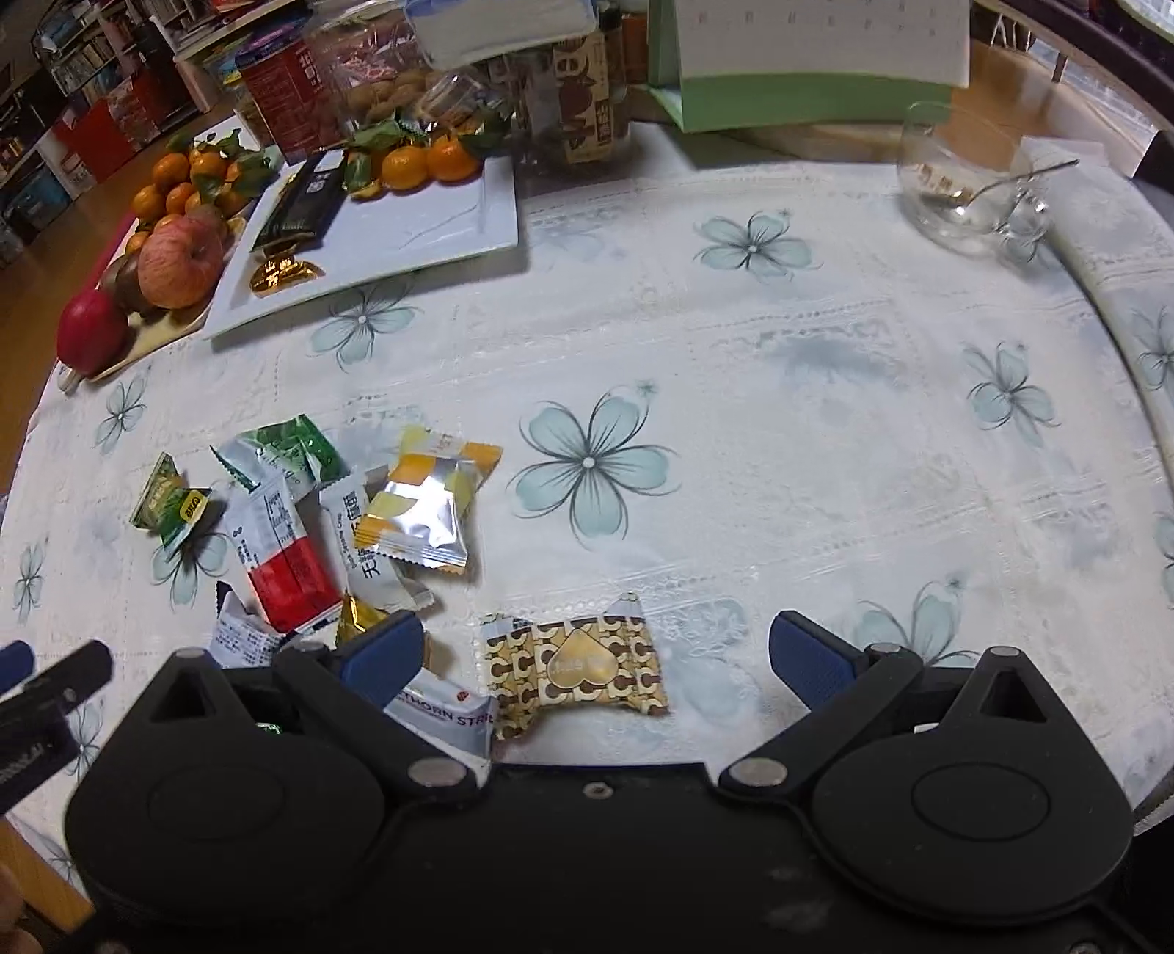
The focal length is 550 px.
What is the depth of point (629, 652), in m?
0.210
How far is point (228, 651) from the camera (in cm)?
20.6
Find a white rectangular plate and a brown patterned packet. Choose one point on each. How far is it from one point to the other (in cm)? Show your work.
White rectangular plate: at (385, 236), depth ≈ 34.6 cm
Brown patterned packet: at (601, 660), depth ≈ 20.5 cm
Difference in the image plane ≈ 29.2 cm
Depth difference = 34.6 − 20.5 = 14.1 cm
Straight-line distance = √(difference in the image plane² + depth difference²) = √(29.2² + 14.1²) = 32.4 cm
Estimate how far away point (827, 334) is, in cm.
27.8
